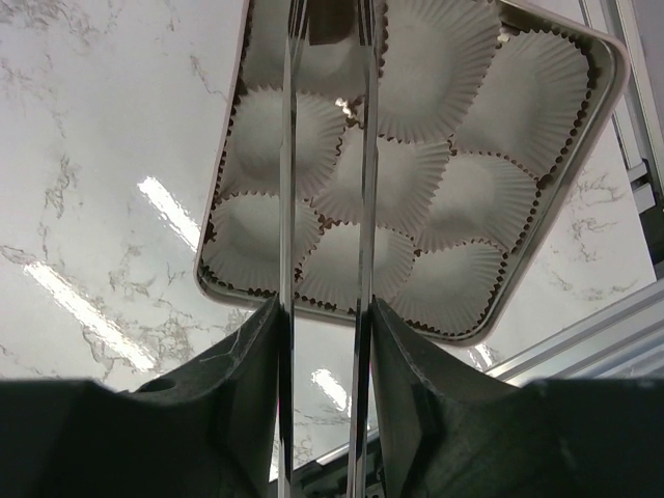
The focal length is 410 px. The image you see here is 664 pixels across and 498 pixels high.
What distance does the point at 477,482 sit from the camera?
5.0cm

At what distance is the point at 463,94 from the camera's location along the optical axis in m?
0.21

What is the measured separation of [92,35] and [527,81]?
241 millimetres

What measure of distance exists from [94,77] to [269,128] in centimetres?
9.8

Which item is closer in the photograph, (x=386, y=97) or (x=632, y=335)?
(x=386, y=97)

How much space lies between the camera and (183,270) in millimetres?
272

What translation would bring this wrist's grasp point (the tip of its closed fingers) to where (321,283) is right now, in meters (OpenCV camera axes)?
(-0.004, 0.000, 0.097)

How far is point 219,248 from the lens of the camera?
240 mm

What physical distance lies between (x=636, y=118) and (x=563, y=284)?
0.14 metres

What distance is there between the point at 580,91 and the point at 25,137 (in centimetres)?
30.9

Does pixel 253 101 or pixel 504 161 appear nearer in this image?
pixel 253 101

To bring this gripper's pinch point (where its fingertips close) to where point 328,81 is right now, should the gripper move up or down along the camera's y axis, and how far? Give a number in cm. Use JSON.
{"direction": "up", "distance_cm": 10.6}

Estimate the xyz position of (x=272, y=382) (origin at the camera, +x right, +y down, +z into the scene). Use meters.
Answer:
(-0.017, 0.038, 0.116)

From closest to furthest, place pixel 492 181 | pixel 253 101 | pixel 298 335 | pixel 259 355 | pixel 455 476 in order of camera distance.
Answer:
pixel 455 476 < pixel 259 355 < pixel 253 101 < pixel 492 181 < pixel 298 335

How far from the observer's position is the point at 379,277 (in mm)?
255

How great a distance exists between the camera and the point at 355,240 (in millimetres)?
235

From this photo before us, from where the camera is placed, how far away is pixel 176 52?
21.9 cm

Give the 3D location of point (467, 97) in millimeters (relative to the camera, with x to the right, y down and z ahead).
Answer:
(71, -79, 209)

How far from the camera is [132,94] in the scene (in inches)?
8.87

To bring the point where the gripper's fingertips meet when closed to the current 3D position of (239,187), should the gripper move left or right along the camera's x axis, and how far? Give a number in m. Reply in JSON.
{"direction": "left", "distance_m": 0.048}

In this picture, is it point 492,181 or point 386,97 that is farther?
point 492,181

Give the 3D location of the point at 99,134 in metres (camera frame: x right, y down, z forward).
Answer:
(-0.133, -0.067, 0.232)

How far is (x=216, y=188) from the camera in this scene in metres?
0.21

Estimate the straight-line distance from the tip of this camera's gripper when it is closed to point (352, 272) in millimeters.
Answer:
101

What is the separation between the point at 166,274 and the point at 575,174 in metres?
0.25

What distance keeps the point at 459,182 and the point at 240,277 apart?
149mm

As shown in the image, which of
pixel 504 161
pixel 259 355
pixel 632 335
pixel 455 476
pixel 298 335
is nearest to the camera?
pixel 455 476
